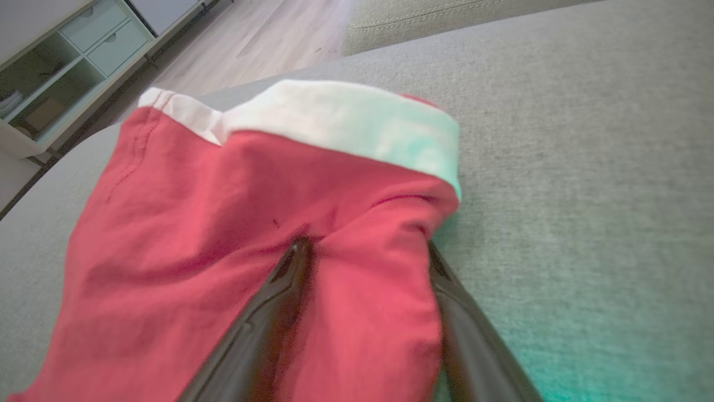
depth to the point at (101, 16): 144.6 centimeters.
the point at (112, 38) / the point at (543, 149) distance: 229.7 centimeters.
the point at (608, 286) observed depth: 7.1 centimeters.
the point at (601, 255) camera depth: 7.5 centimeters.
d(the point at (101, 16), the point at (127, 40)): 15.8 centimeters.
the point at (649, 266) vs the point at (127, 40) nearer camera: The point at (649, 266).
